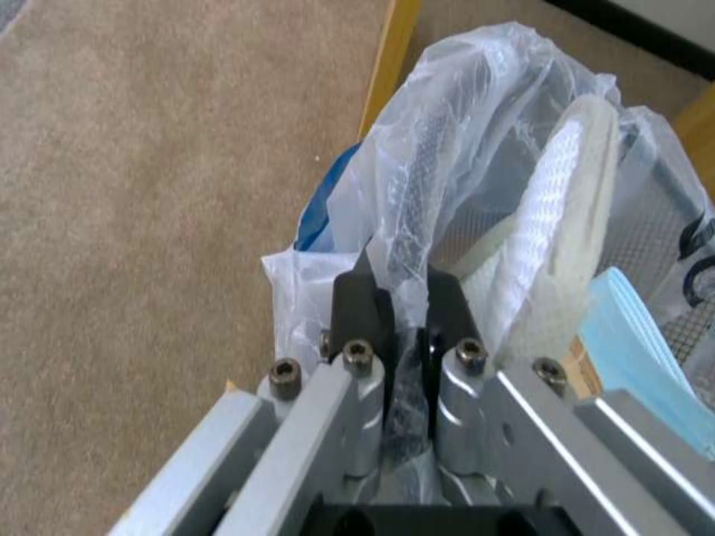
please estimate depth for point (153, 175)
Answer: 51.3 centimetres
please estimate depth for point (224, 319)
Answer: 46.6 centimetres
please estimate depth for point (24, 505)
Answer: 36.8 centimetres
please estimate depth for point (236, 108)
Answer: 58.2 centimetres
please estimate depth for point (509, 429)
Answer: 8.2 centimetres
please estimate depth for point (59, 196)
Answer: 47.7 centimetres
